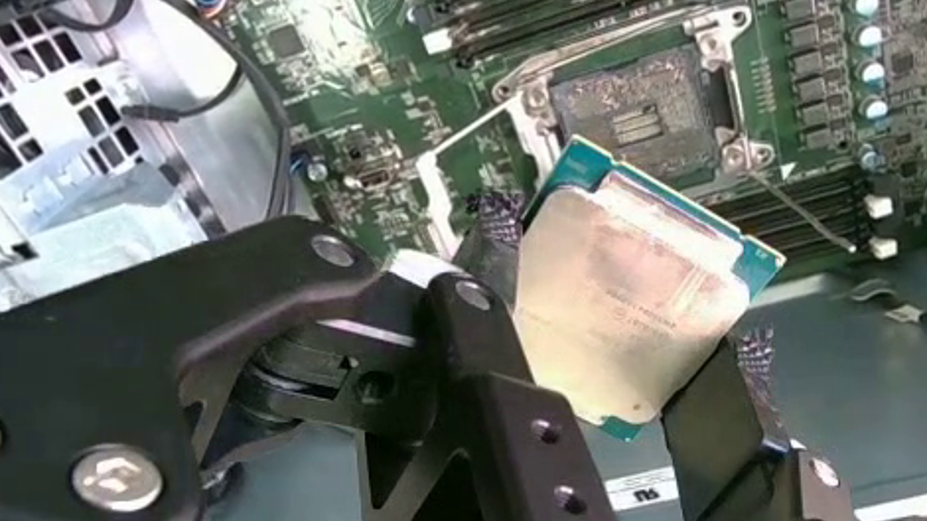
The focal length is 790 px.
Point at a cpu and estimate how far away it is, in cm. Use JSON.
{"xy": [634, 289], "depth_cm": 13.8}
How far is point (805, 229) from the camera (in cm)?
34.0
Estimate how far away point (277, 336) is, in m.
0.097
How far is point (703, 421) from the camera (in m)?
0.144
